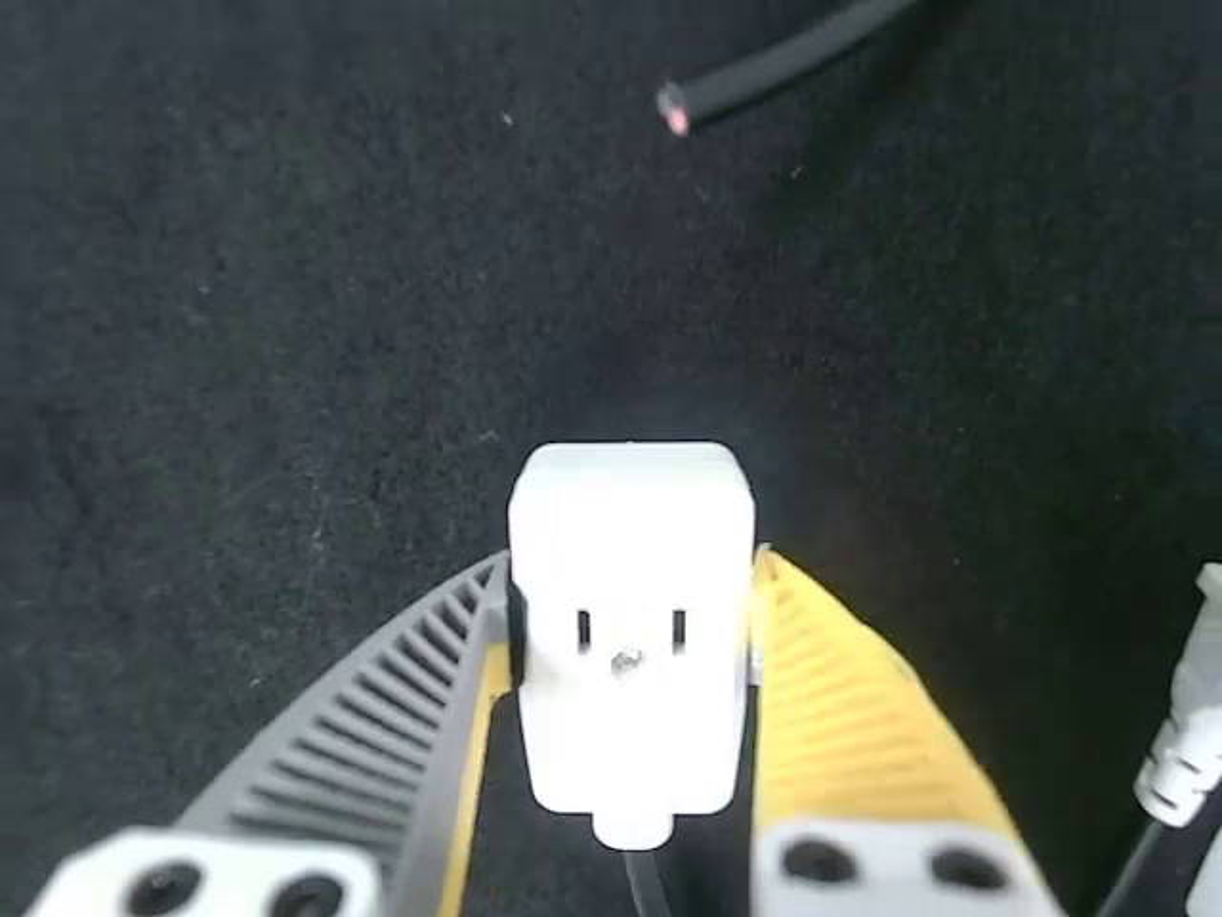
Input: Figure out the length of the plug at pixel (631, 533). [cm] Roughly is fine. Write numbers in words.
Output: six centimetres
